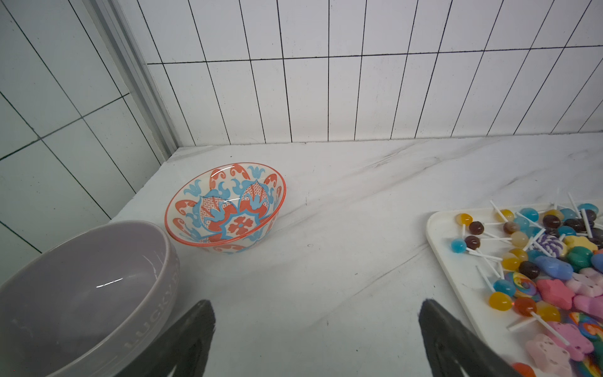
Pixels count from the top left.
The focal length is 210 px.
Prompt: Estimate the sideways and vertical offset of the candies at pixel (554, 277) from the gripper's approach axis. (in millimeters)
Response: The in-plane displacement from the gripper axis to the candies at pixel (554, 277) amounts to 216 millimeters right and 63 millimeters down.

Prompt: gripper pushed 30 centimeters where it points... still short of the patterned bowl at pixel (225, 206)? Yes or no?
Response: no

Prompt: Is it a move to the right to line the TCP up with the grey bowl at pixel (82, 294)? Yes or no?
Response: no

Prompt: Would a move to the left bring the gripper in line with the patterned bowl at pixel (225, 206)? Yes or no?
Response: yes

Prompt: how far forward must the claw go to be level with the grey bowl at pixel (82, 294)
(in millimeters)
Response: 52 millimeters more.

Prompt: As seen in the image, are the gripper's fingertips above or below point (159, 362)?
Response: The gripper's fingertips appear above point (159, 362) in the image.

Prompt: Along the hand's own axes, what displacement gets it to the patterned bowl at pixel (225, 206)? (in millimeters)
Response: Go 106 millimeters left, 45 millimeters down and 159 millimeters forward.

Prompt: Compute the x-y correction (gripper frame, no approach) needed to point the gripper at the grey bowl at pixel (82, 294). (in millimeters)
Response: In the end effector's frame, pointing the fingers straight at the grey bowl at pixel (82, 294) calls for a shift of 181 millimeters left and 56 millimeters down.

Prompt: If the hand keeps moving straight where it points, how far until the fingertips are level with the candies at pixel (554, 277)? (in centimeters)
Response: 7.2 centimeters or so.

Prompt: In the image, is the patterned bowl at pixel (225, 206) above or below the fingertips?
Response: The patterned bowl at pixel (225, 206) appears above the fingertips in the image.

